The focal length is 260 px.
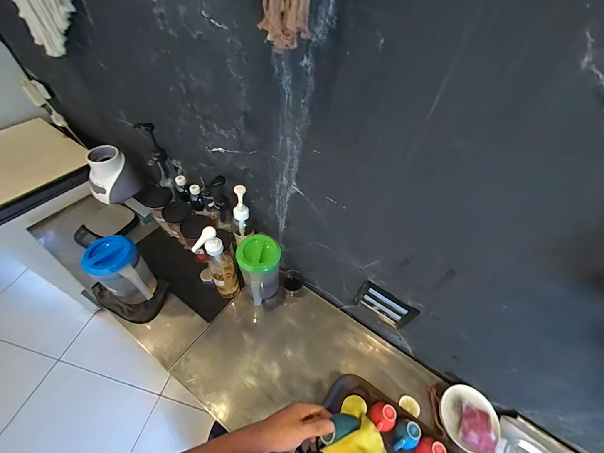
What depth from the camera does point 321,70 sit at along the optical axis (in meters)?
0.411

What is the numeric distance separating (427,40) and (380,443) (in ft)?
2.038

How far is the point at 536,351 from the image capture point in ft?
1.705

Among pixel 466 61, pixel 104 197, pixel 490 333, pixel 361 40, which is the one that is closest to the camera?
pixel 466 61

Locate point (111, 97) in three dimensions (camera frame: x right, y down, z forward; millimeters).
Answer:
(-639, -432, 883)

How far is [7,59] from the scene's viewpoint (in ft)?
3.754

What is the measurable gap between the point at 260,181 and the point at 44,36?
779 mm

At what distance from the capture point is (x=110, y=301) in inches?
32.99

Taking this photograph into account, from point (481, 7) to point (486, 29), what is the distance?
0.83 inches

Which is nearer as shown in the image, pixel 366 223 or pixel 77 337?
pixel 366 223

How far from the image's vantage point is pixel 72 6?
0.667m

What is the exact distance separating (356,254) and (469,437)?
1.736 feet

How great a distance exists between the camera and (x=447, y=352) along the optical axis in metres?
0.688

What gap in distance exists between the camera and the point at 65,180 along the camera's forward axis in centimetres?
105.3

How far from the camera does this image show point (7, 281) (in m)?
1.620

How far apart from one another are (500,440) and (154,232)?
1.271 meters

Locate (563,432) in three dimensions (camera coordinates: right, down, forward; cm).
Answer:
(61.5, 48.5, 61.6)

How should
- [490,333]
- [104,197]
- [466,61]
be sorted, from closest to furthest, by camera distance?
[466,61] < [490,333] < [104,197]

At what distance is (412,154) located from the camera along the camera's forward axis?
1.357 feet

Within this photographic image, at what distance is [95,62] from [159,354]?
0.898 metres

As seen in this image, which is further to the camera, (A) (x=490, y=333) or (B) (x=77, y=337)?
(B) (x=77, y=337)

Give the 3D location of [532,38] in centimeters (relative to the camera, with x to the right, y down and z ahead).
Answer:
(22.9, -18.7, 26.3)

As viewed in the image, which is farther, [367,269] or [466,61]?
[367,269]
